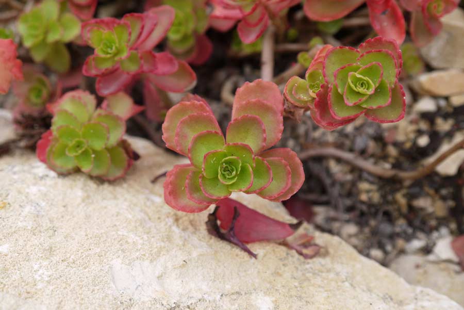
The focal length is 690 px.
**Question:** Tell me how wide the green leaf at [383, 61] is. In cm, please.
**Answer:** 1

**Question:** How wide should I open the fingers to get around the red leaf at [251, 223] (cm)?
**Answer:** 1

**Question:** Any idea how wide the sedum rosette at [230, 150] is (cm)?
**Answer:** 3

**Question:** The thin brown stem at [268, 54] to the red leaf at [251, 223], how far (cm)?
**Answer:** 8

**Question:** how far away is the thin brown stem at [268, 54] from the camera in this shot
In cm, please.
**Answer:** 26

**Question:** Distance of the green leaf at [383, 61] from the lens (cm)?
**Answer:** 19

